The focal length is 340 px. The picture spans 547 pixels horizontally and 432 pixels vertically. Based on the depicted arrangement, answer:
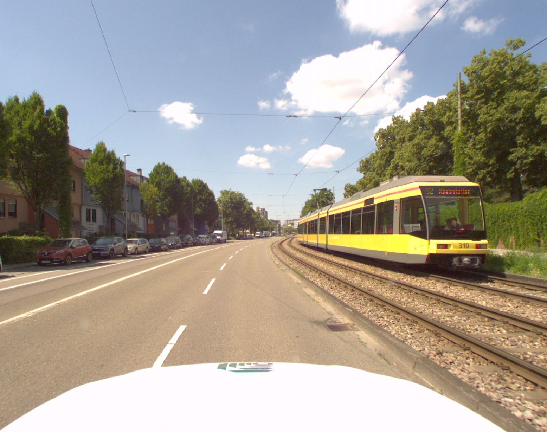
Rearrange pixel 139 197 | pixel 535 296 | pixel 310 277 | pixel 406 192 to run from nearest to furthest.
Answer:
pixel 535 296 → pixel 310 277 → pixel 406 192 → pixel 139 197

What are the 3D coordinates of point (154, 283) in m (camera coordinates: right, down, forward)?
(-3.73, 2.07, 10.13)

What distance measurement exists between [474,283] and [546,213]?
12.2 meters

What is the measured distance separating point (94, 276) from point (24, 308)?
593 centimetres

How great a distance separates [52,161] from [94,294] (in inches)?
731

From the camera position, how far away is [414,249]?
38.1ft

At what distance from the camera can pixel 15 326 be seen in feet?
17.2

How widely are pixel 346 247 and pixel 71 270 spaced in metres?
13.9

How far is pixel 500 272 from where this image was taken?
11595mm

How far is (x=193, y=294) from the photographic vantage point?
849cm

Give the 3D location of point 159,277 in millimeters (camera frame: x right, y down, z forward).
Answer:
(-4088, 2152, 11632)

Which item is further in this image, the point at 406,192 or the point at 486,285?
the point at 406,192

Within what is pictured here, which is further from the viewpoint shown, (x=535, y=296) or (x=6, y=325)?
(x=535, y=296)

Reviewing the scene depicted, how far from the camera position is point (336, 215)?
21213mm

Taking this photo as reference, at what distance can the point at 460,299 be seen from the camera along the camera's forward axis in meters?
7.96

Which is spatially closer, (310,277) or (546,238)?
(310,277)

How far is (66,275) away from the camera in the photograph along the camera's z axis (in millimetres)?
12933

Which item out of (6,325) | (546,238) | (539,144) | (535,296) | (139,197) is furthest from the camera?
(139,197)

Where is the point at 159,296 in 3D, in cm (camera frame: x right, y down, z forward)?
(-290, 198, 822)

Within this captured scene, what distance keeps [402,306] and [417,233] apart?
523 cm

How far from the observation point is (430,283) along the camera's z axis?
10414 mm

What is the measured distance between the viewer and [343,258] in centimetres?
2023

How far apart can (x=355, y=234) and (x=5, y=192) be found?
87.7 ft
